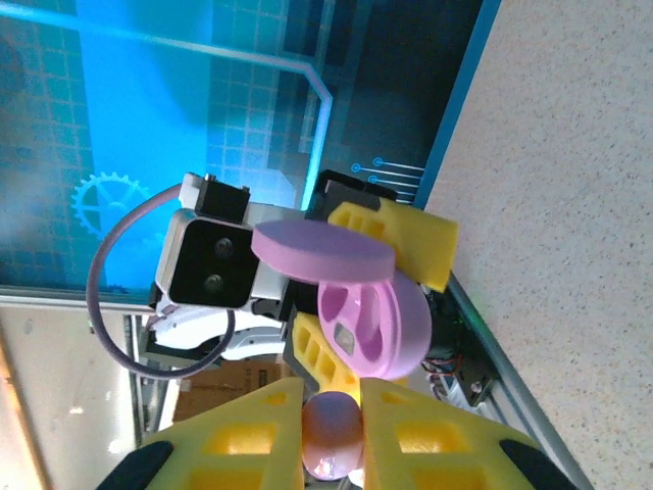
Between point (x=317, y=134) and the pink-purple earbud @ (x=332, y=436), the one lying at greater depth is point (x=317, y=134).
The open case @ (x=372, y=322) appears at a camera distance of 0.14 m.
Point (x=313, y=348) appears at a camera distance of 0.17 m.
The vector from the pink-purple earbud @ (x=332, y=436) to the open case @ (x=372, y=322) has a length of 0.06 m.
